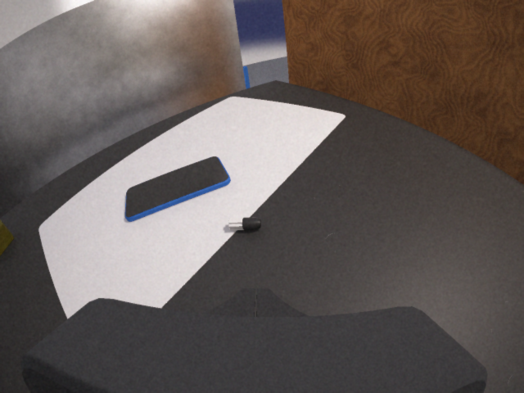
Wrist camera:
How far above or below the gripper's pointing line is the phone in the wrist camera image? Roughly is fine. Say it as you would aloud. Two inches up
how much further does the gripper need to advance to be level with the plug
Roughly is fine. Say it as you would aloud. Five inches
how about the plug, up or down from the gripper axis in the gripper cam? Up
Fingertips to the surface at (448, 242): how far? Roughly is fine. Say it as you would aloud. Nine inches
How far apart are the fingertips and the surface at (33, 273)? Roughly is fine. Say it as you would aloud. Fourteen inches
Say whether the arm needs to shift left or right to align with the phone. Left
